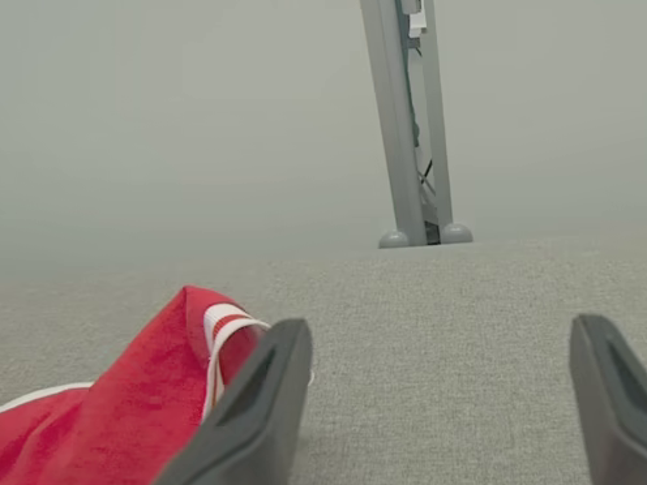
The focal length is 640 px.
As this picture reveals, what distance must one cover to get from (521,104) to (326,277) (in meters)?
0.368

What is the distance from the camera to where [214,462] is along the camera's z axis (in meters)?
0.077

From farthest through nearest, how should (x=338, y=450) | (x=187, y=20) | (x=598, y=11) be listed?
(x=187, y=20) → (x=598, y=11) → (x=338, y=450)

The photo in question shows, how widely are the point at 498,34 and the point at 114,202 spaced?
1.633 feet

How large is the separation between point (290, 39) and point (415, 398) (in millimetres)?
500

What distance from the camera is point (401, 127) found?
2.443 feet

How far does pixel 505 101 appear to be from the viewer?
708 millimetres

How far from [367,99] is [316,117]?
0.062 meters

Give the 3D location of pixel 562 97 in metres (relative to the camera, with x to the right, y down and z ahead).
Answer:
(0.263, -0.162, 0.691)

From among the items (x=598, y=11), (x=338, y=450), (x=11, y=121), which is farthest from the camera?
(x=11, y=121)

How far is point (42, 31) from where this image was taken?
0.758 metres

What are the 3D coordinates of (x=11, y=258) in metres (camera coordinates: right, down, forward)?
(-0.396, 0.023, 0.902)

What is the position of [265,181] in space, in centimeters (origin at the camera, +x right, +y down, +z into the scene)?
(-6.7, -7.1, 79.8)

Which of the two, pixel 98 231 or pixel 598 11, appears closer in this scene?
pixel 598 11

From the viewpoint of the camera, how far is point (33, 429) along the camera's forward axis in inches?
10.80

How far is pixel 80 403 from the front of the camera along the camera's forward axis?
0.862 feet

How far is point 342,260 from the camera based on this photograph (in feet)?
1.614

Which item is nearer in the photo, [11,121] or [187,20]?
[187,20]

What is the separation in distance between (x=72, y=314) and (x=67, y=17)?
0.402m

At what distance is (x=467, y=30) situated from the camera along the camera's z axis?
2.236 feet

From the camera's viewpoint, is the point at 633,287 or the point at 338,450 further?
the point at 633,287

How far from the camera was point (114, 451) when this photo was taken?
0.237 meters

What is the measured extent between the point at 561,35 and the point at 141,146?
1.607 feet
